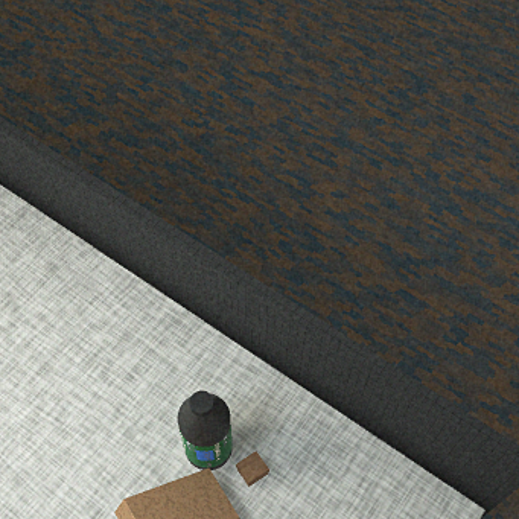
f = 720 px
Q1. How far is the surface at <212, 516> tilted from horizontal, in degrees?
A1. 32 degrees.

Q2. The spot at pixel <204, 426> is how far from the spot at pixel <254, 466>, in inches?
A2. 5.5 in.

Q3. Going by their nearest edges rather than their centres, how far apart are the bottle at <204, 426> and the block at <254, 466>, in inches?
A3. 0.7 in.

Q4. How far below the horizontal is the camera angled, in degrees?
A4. 57 degrees.

